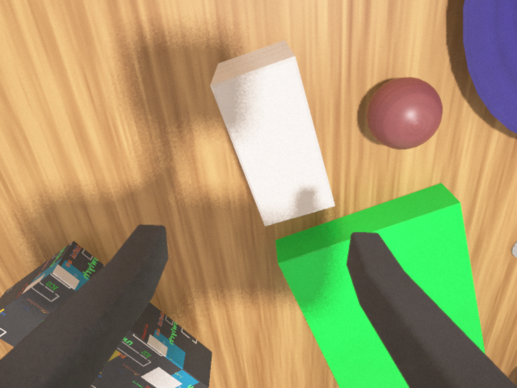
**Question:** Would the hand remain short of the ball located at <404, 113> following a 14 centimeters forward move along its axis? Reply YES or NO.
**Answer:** NO

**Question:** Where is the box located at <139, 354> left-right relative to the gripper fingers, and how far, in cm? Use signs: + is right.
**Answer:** -9.8

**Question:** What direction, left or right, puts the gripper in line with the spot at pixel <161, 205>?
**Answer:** left

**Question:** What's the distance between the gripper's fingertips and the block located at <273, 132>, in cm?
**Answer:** 8.1

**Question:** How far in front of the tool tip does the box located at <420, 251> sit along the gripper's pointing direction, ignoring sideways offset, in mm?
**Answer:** 119

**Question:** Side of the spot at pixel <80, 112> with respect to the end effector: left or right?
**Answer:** left

